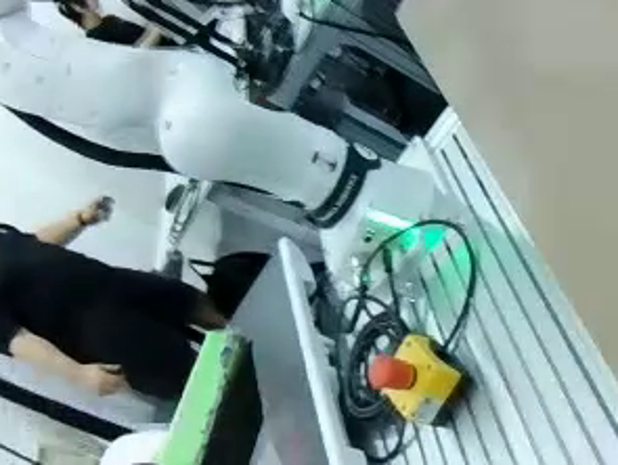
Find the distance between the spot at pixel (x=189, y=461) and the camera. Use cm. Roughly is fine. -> roughly 12 cm
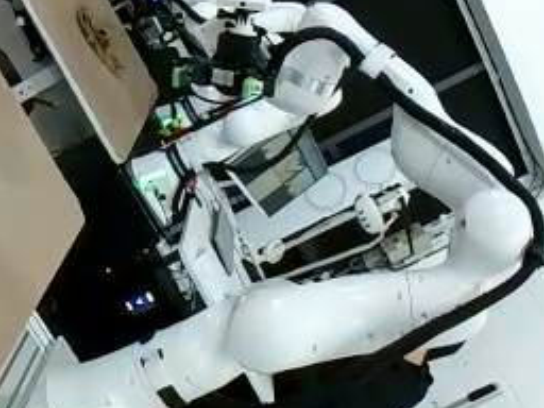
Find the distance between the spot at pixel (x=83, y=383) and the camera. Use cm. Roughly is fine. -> roughly 105 cm
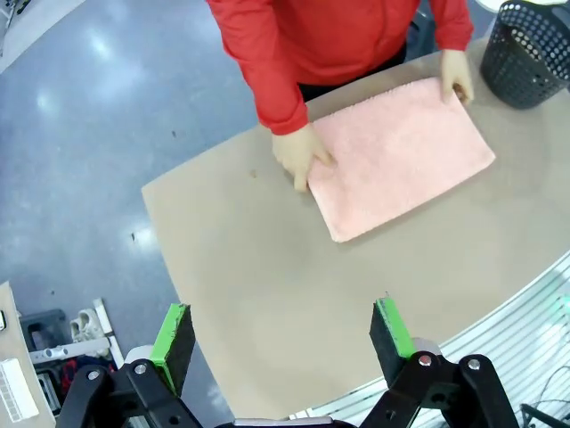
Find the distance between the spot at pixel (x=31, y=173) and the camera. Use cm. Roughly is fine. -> roughly 190 cm
